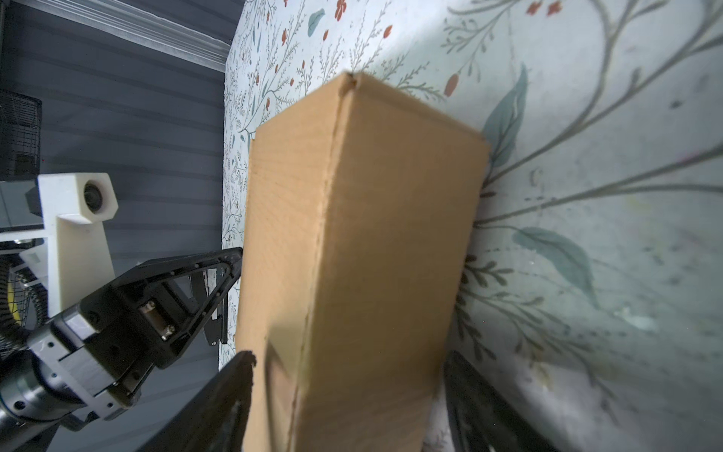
Operator: Which one is deeper in the image, the surface at (177, 129) or the surface at (53, 284)?
Robot: the surface at (177, 129)
Operator: Please determine how far apart the surface at (625, 436) and the surface at (53, 284) are. Roughly is fine. Don't use digits.
Robot: twenty-seven centimetres
Operator: how far between the surface at (220, 238) and the surface at (536, 168)
Roughly is fine. Don't use digits.
Robot: sixty-six centimetres
Operator: Depth of the surface at (220, 238) from the viewer? Roughly is fine. Don't use digits.
Robot: sixty-two centimetres
